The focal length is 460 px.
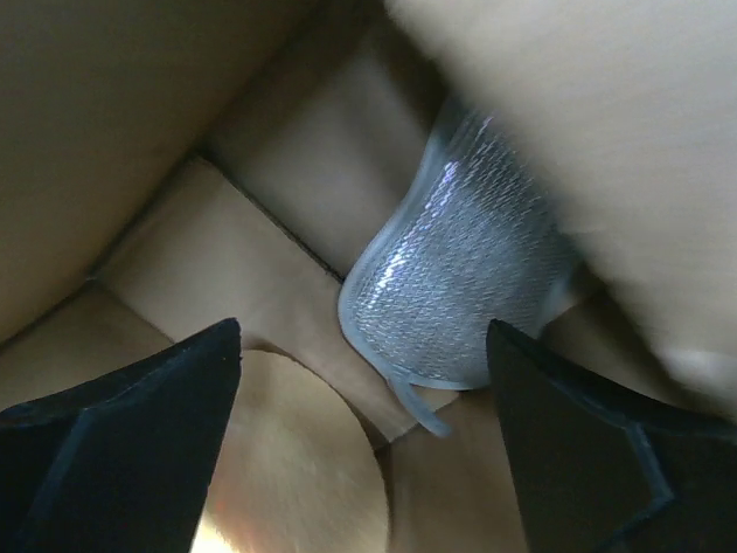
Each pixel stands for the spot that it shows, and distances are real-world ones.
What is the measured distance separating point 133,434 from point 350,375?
189 millimetres

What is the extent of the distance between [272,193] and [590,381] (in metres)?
0.192

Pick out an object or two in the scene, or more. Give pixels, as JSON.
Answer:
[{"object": "round golden disc", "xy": [300, 476]}]

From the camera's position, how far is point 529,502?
0.109 metres

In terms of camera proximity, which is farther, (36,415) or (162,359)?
(162,359)

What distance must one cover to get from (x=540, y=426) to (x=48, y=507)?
91 millimetres

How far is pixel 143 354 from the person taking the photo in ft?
0.780

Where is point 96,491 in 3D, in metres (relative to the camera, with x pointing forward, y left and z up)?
(0.077, 0.045, -0.036)

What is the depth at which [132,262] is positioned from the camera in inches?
9.14

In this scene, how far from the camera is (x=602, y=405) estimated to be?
0.081 meters

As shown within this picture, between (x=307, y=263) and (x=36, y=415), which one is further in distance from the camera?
(x=307, y=263)

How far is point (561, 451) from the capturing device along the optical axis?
3.53 inches

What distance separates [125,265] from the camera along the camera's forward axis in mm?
231

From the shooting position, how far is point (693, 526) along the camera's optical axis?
0.056 metres

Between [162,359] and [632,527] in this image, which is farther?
[162,359]

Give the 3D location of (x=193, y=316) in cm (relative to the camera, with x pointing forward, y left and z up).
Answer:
(24.5, 9.3, -2.1)

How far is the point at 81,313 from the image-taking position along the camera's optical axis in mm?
224

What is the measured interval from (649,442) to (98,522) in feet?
0.286
